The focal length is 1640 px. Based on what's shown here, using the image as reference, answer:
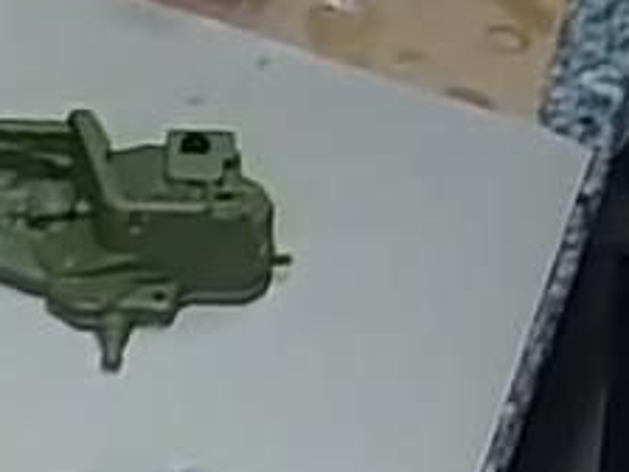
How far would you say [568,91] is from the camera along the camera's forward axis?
0.655 metres

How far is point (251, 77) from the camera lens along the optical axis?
2.072ft

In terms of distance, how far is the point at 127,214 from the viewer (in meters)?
0.512

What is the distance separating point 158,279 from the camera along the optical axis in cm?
52.7

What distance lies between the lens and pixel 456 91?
63.8cm

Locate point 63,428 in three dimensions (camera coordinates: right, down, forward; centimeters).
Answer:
(-7.8, 6.0, 50.6)

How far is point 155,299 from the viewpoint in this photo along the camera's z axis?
529 millimetres

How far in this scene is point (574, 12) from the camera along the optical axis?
2.272ft

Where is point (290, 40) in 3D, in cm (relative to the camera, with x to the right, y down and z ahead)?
(-1.0, -7.5, 64.1)

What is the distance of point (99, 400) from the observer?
0.517 m

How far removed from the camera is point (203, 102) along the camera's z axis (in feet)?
2.015
